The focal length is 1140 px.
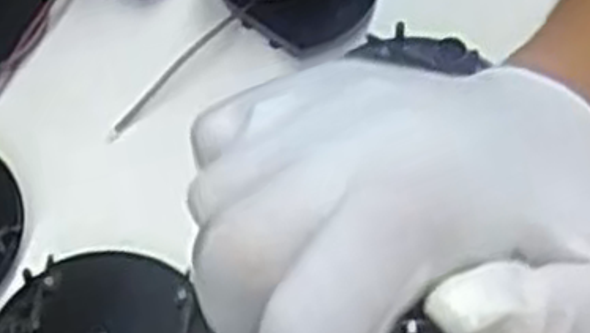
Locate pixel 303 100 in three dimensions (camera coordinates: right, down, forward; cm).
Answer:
(0.2, -1.6, 27.3)

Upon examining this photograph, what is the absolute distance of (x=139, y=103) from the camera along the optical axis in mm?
527

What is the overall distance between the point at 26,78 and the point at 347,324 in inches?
14.18

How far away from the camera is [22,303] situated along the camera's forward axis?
465 mm

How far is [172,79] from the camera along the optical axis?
1.743ft

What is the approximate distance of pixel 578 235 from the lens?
0.24 metres

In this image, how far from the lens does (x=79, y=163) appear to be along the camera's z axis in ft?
1.69

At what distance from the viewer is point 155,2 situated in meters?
0.56

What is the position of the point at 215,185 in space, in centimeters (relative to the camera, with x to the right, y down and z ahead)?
(-1.8, 0.4, 26.2)

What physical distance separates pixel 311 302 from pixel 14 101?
349mm

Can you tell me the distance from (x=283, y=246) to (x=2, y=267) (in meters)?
0.27

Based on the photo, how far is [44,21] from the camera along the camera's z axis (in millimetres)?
540

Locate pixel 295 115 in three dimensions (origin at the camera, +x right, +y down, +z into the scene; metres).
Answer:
(0.000, -0.012, 0.269)

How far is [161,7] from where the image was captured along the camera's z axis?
1.843 feet

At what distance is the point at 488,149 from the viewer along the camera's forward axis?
0.858ft
